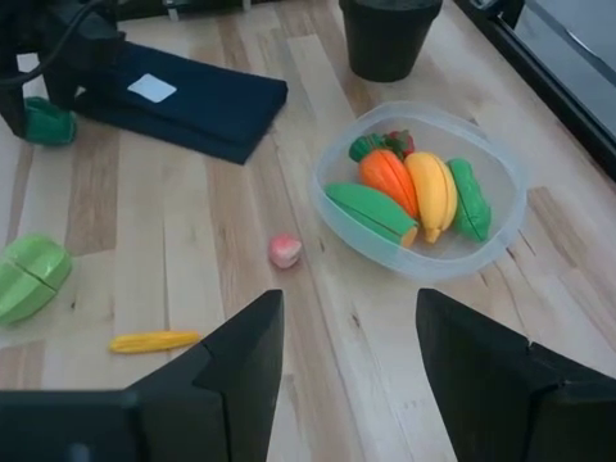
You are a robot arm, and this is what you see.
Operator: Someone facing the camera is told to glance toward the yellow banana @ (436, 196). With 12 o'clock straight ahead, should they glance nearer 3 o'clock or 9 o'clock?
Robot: 9 o'clock
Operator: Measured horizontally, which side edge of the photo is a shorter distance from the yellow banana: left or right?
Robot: right
